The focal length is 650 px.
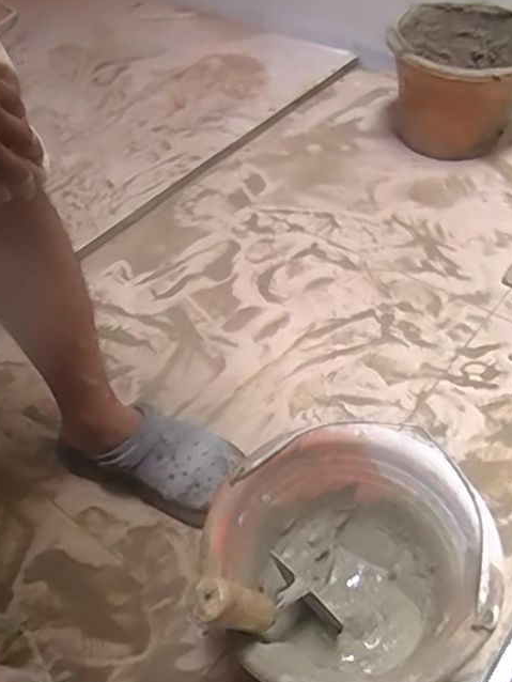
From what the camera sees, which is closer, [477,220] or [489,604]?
[489,604]

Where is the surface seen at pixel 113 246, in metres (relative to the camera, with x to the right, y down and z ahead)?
(-0.233, -0.154, 1.090)

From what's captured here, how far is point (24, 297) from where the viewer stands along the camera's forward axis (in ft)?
2.16

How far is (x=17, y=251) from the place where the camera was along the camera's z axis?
636mm

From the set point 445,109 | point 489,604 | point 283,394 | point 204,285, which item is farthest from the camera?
point 445,109

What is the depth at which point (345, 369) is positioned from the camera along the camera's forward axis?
2.975ft

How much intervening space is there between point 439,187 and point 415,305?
298mm

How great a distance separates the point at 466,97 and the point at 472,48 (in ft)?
0.37

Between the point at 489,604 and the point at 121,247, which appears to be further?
the point at 121,247

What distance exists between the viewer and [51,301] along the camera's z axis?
0.67 meters

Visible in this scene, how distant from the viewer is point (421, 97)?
1.27 metres

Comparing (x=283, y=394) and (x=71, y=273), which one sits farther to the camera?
(x=283, y=394)

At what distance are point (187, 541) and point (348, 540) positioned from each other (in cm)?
18.7

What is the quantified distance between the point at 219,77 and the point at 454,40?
0.50 metres

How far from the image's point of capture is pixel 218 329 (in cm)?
97.7

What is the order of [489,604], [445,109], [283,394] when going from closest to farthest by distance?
[489,604] < [283,394] < [445,109]

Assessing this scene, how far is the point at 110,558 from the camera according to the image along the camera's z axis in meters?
0.74

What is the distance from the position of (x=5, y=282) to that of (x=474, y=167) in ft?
2.88

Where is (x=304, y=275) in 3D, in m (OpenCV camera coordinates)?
(0.077, -0.104, 1.045)

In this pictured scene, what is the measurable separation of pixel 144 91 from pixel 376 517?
1.07 meters

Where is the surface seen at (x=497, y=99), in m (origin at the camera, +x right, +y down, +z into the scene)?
(0.436, -0.433, 1.184)

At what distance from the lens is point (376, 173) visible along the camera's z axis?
1.21 m

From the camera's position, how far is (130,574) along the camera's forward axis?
728mm
